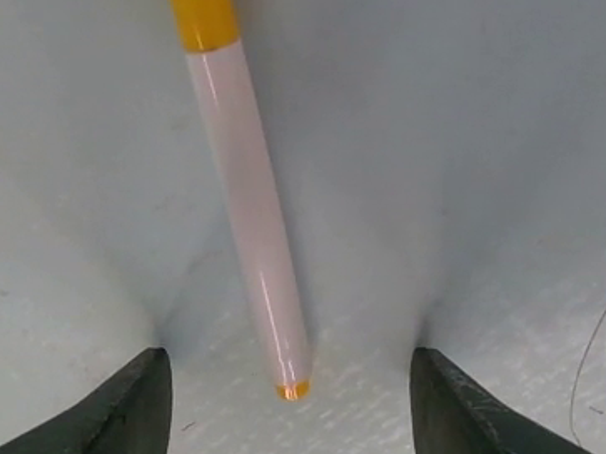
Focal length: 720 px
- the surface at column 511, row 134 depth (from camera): 125 millimetres
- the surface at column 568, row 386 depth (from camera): 152 millimetres
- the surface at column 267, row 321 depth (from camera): 141 millimetres
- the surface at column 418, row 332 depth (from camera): 147 millimetres
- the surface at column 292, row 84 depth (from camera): 122 millimetres
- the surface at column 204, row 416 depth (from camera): 160 millimetres
